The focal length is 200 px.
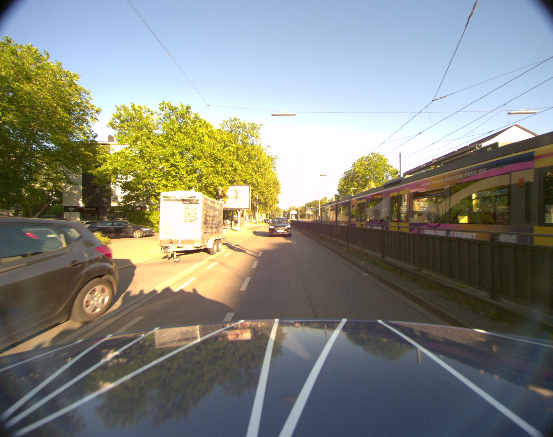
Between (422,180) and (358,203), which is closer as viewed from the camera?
(422,180)

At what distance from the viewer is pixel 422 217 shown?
7.57 meters

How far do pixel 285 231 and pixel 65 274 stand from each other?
14106mm

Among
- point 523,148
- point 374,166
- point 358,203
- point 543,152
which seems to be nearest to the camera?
point 543,152

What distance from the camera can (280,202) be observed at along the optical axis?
68.0 meters

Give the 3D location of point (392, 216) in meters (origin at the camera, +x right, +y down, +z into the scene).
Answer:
(5.69, -0.07, 9.77)

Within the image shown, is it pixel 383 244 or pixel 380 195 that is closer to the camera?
pixel 383 244

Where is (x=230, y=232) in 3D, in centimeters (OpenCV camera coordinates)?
(-490, 151, 2130)

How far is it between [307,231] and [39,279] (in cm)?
1744

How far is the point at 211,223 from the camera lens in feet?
28.1

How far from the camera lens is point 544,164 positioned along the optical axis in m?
4.23

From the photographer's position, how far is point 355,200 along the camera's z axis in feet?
46.9

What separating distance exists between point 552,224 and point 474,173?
1.95m

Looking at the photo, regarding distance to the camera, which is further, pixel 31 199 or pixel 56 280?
pixel 31 199

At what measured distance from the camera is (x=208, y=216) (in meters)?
8.41

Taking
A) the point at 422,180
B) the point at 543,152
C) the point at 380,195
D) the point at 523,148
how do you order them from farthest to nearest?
1. the point at 380,195
2. the point at 422,180
3. the point at 523,148
4. the point at 543,152

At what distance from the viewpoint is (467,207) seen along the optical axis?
27.6 feet

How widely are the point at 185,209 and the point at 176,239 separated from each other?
1163 millimetres

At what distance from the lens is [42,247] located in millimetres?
2643

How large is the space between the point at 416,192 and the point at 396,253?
14.8 ft

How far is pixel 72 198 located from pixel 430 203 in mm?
39753

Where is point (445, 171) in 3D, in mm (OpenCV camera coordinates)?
(5835, -1629, 6894)

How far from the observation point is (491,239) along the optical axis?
5.13m
